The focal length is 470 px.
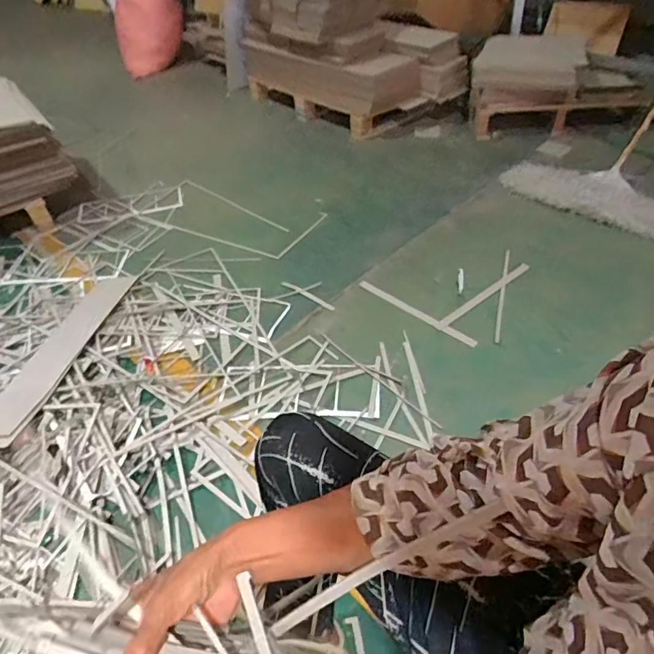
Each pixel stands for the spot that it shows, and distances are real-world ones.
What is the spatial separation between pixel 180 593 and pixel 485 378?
92.8 centimetres

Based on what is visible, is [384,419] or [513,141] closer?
[384,419]

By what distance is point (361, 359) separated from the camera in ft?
4.066

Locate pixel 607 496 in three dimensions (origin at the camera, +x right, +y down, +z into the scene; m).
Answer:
(0.153, 0.093, 0.257)

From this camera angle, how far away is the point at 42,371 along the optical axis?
1.210 m

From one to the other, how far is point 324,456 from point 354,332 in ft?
2.655

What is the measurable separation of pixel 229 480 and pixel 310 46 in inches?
75.66

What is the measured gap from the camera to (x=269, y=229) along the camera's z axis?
1721 mm

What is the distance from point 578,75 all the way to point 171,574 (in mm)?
2240

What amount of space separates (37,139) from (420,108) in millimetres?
1599

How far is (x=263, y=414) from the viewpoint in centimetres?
111.2

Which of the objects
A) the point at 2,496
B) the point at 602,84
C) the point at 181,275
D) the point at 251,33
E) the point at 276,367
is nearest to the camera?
the point at 2,496

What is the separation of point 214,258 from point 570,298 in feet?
3.680

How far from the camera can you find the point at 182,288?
148.5cm

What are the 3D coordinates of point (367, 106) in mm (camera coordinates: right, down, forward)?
(186, -1007, 2153)

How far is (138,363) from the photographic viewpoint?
1.272 metres

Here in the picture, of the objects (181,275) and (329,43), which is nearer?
(181,275)

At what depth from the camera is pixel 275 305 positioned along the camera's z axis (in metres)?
1.403

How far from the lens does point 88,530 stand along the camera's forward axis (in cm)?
92.0

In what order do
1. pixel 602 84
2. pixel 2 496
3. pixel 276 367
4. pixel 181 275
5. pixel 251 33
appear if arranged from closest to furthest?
pixel 2 496, pixel 276 367, pixel 181 275, pixel 602 84, pixel 251 33

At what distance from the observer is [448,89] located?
2.110m

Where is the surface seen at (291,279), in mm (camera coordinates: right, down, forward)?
(-115, -155, 1544)

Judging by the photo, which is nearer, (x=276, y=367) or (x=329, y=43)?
(x=276, y=367)
